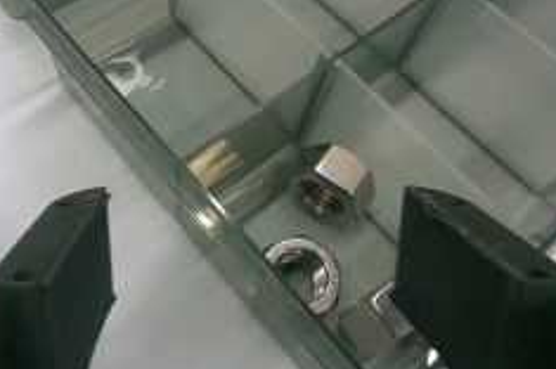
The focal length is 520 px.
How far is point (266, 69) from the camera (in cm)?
15.2
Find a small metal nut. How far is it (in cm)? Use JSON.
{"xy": [332, 176], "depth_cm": 13.6}
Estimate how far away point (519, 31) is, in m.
0.14
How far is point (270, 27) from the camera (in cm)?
13.9
